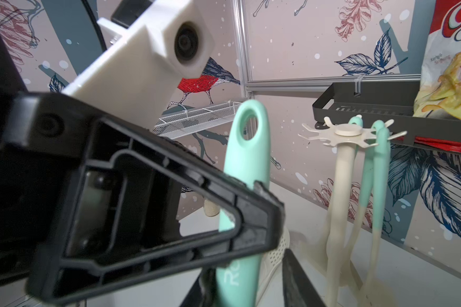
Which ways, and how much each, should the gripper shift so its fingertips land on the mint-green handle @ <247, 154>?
Left by 1 mm; up by 53 mm; forward by 10 mm.
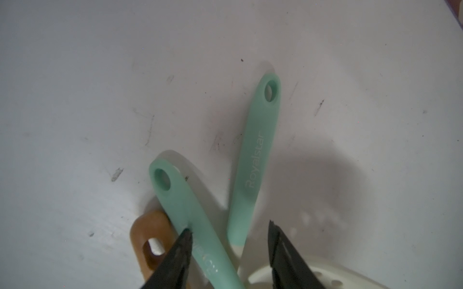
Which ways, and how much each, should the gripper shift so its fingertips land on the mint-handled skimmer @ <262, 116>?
Right by 21 mm; up by 53 mm; forward by 41 mm.
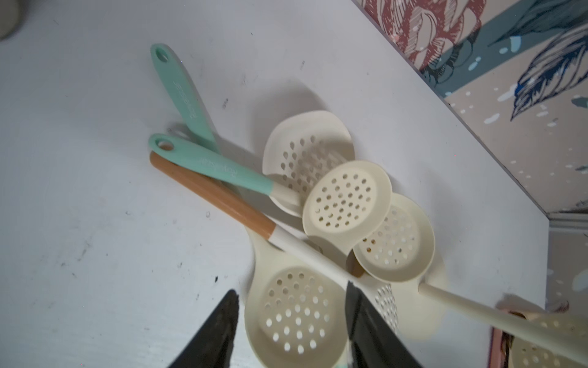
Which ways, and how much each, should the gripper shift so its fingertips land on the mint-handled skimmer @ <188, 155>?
Left by 89 mm; up by 26 mm; forward by 104 mm.
